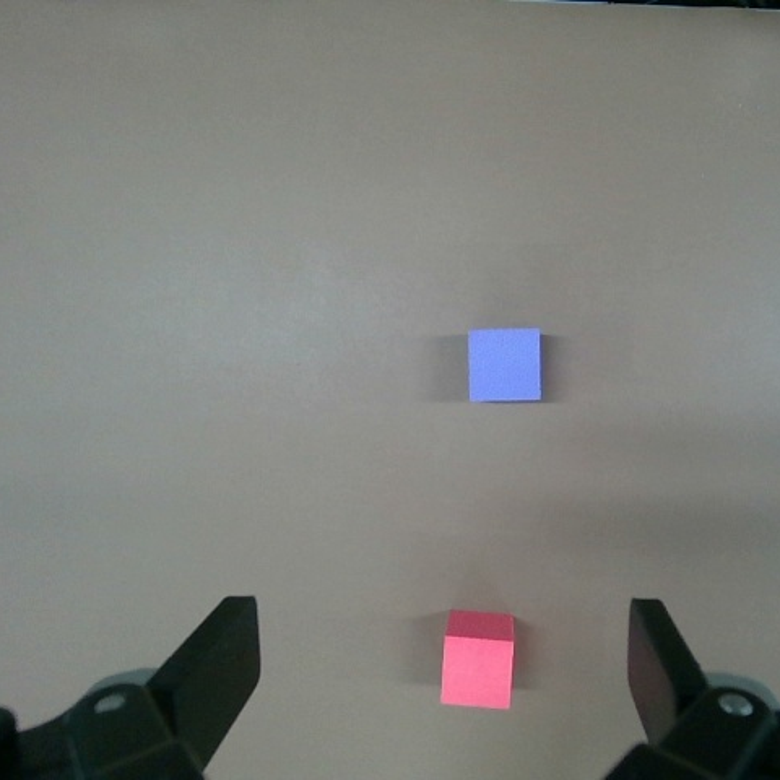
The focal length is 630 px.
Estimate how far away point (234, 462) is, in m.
0.60
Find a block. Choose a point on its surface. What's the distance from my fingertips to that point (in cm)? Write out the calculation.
Where the fingertips would meet: at (443, 635), depth: about 16.4 cm
Block: at (480, 637), depth: about 55.1 cm
Ahead = object depth - fingertip depth = 55.1 - 16.4 = 38.7 cm
Right of the fingertips: about 0.8 cm
Down from the fingertips: about 14.9 cm
Distance = sqrt(ahead^2 + right^2 + down^2) = sqrt(38.7^2 + 0.8^2 + 14.9^2) = 41.5 cm
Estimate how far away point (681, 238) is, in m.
0.58
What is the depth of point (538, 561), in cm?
60.1
